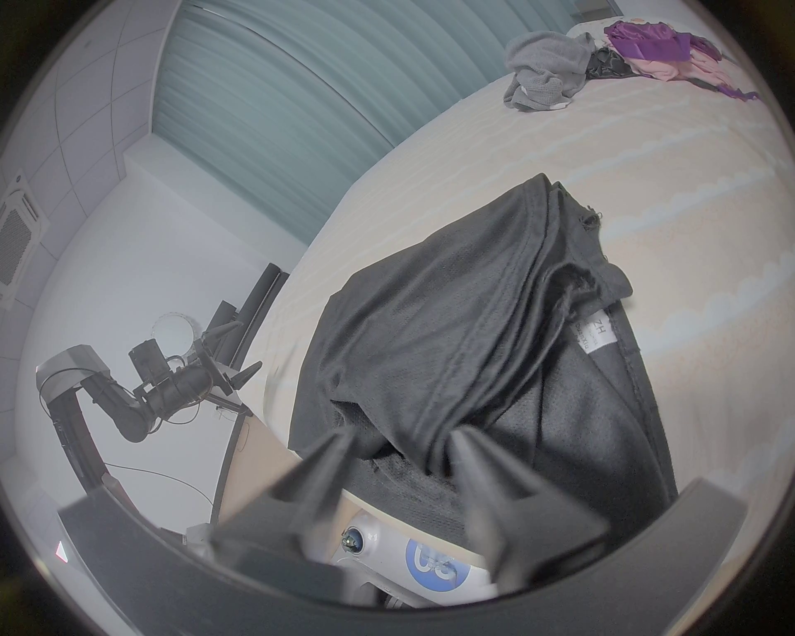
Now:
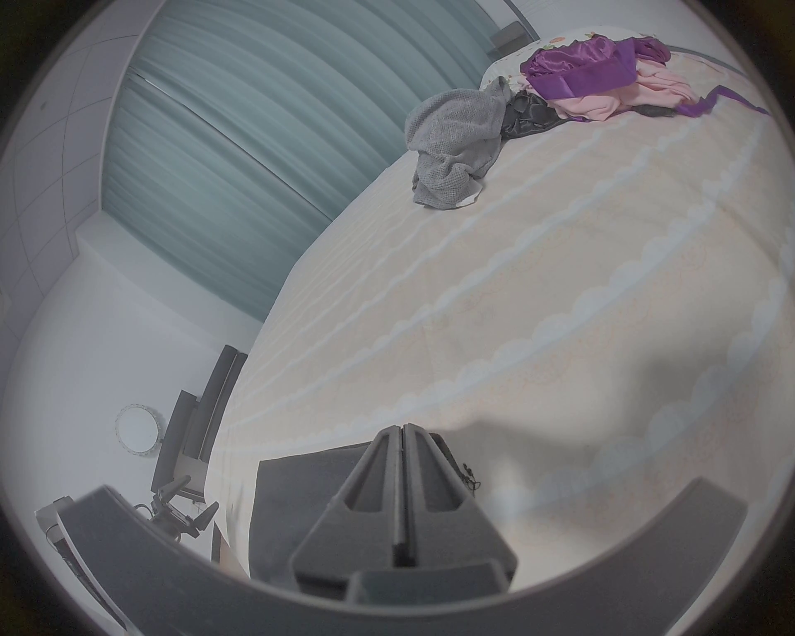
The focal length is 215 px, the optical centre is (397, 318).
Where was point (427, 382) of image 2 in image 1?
hidden
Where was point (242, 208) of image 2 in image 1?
[304, 129]
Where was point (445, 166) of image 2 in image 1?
[544, 77]
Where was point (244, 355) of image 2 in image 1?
[286, 274]
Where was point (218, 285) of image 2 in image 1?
[270, 205]
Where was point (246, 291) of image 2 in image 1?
[297, 213]
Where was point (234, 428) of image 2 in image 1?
[285, 309]
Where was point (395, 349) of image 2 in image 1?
[507, 175]
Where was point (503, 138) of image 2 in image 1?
[587, 77]
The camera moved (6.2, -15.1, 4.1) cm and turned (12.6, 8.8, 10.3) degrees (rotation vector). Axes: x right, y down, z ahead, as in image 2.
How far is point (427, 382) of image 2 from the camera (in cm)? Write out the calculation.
Same point in image 1: hidden, so can't triangulate
Estimated depth: about 15.2 cm
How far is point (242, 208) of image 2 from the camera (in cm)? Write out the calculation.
Same point in image 1: (304, 129)
Lens distortion: too large to triangulate
Estimated depth: about 133.4 cm
